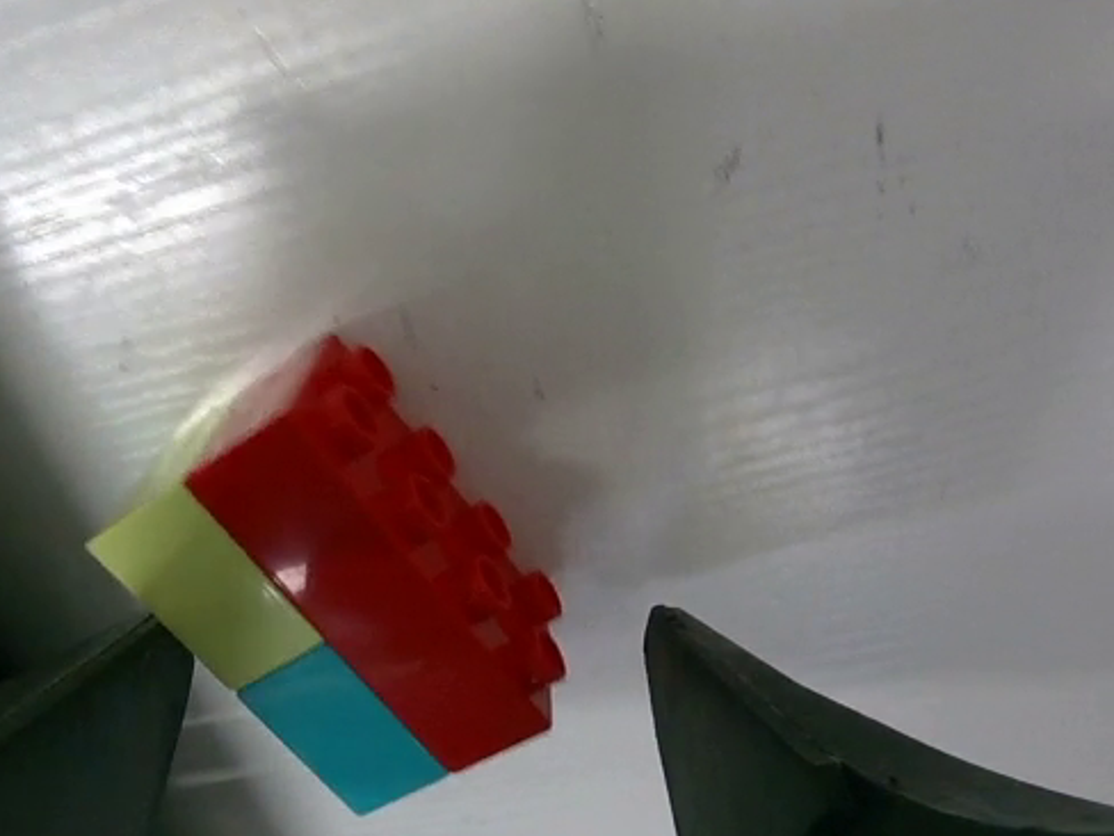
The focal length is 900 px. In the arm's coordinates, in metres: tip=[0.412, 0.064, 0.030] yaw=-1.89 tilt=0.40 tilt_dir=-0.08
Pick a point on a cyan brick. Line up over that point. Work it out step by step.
Cyan brick: at (350, 736)
Where the gripper would land: (413, 627)
Error right in the picture ≈ -0.008 m
Error up in the picture ≈ -0.009 m
Picture right, in the arm's axes = (cos(yaw), sin(yaw)) = (cos(-1.89), sin(-1.89)) = (-0.314, -0.949)
Picture up, in the arm's axes = (-sin(yaw), cos(yaw)) = (0.949, -0.314)
Move = error right × picture right + error up × picture up = -0.008 × (-0.314, -0.949) + (-0.009) × (0.949, -0.314) = (-0.006, 0.010) m
Target = tip + move = (0.412, 0.064) + (-0.006, 0.010) = (0.406, 0.074) m
Length of the move = √((-0.006)² + 0.010²) = 0.012 m
Already lined up (within 0.02 m)? 0.012 < 0.02, so yes
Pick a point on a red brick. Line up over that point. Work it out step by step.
Red brick: at (384, 553)
Where the gripper would land: (413, 627)
Error right in the picture ≈ -0.001 m
Error up in the picture ≈ 0.024 m
Picture right, in the arm's axes = (cos(yaw), sin(yaw)) = (cos(-1.89), sin(-1.89)) = (-0.314, -0.949)
Picture up, in the arm's axes = (-sin(yaw), cos(yaw)) = (0.949, -0.314)
Move = error right × picture right + error up × picture up = -0.001 × (-0.314, -0.949) + 0.024 × (0.949, -0.314) = (0.023, -0.007) m
Target = tip + move = (0.412, 0.064) + (0.023, -0.007) = (0.435, 0.057) m
Length of the move = √(0.023² + (-0.007)²) = 0.024 m
Already lined up (within 0.02 m)? 0.024 ≥ 0.02, so no
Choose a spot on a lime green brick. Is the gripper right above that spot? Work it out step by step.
Lime green brick: at (202, 574)
Where the gripper would land: (413, 627)
Error right in the picture ≈ -0.027 m
Error up in the picture ≈ 0.020 m
Picture right, in the arm's axes = (cos(yaw), sin(yaw)) = (cos(-1.89), sin(-1.89)) = (-0.314, -0.949)
Picture up, in the arm's axes = (-sin(yaw), cos(yaw)) = (0.949, -0.314)
Move = error right × picture right + error up × picture up = -0.027 × (-0.314, -0.949) + 0.020 × (0.949, -0.314) = (0.027, 0.019) m
Target = tip + move = (0.412, 0.064) + (0.027, 0.019) = (0.439, 0.083) m
Length of the move = √(0.027² + 0.019²) = 0.033 m
Lined up (within 0.02 m)? 0.033 ≥ 0.02, so no
